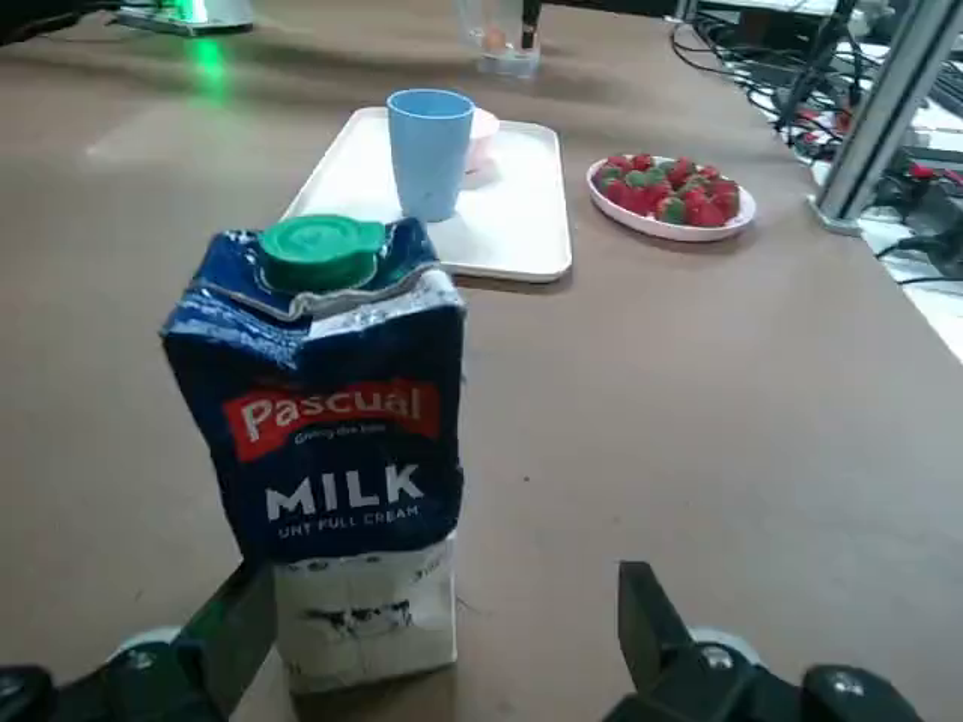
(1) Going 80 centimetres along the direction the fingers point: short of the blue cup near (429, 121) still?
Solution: no
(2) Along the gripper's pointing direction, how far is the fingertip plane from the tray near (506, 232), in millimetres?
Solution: 427 millimetres
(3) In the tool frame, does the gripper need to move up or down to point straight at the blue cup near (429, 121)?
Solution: up
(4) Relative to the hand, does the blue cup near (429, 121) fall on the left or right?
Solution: left
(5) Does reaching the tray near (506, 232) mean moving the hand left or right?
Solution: right
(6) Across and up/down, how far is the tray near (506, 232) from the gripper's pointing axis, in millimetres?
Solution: right: 29 millimetres, up: 133 millimetres
